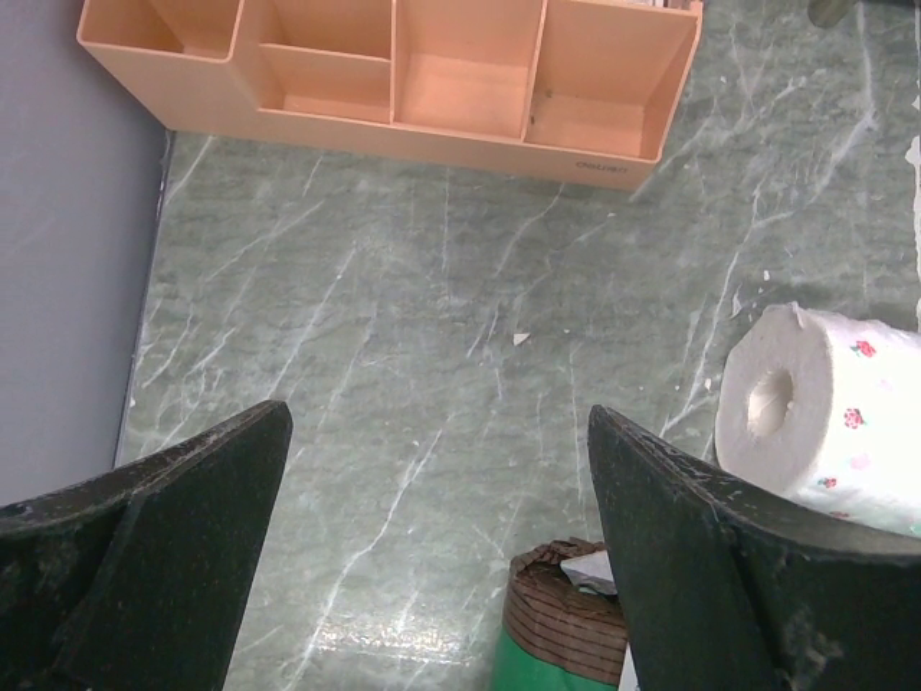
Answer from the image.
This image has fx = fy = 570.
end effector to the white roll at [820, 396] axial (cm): 7.0
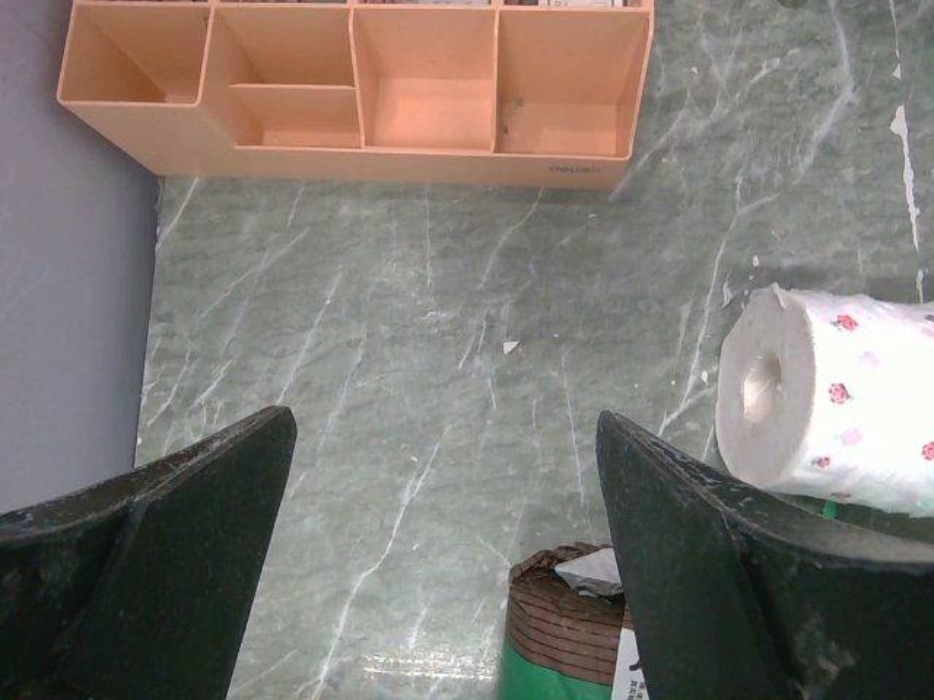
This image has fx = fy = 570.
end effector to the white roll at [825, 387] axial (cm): 6.9
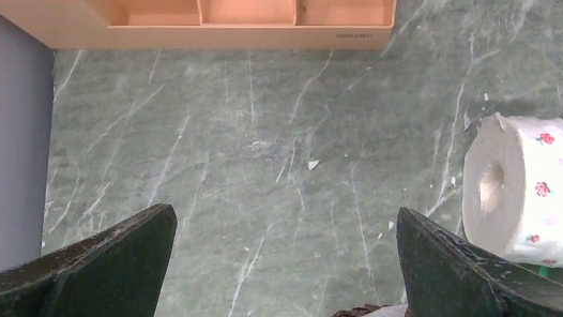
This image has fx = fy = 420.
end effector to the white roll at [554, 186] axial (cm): 7.6
